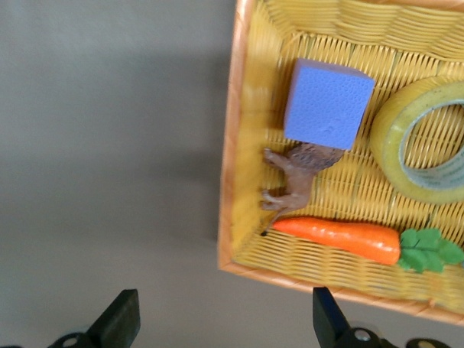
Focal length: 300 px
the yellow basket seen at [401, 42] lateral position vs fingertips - 14.3 cm right
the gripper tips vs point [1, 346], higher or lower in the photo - higher
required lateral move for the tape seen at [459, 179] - right
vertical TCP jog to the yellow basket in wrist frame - 16.9 cm up
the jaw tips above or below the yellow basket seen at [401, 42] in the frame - below
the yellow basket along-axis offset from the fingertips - 10.3 cm
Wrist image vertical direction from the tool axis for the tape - up
